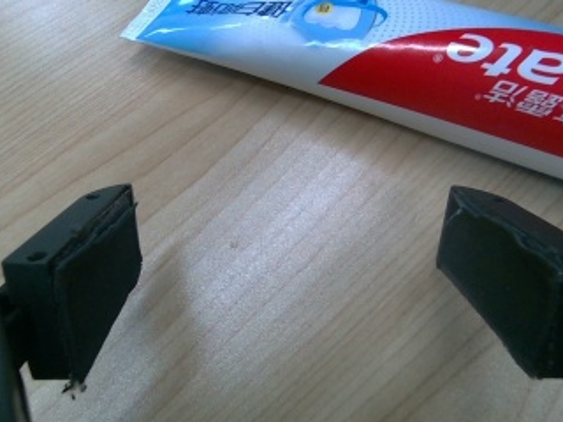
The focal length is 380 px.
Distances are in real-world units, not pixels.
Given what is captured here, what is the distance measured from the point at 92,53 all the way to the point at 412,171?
130mm

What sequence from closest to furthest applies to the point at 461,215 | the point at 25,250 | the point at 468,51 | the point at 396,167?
the point at 25,250 < the point at 461,215 < the point at 468,51 < the point at 396,167

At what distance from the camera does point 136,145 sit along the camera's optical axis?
13.1cm

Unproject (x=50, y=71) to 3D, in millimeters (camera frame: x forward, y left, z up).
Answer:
(145, 91, 55)

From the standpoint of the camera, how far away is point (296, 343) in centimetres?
10.6

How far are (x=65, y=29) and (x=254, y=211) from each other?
0.379 ft

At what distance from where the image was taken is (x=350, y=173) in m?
0.127

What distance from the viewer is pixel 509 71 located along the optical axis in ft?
0.337

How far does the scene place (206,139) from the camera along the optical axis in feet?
0.433

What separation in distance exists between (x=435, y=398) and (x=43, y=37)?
0.624ft

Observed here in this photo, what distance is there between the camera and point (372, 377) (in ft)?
0.337

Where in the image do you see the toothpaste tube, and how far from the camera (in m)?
(456, 71), 0.106 m

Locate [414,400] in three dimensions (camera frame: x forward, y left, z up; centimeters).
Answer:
(10.1, -3.5, -4.9)

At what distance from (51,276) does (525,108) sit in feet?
0.386

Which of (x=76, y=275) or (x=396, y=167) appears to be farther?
(x=396, y=167)

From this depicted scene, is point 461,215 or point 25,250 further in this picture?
point 461,215

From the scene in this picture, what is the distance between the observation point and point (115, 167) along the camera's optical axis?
12.8cm

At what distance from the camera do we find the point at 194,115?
13.6 cm
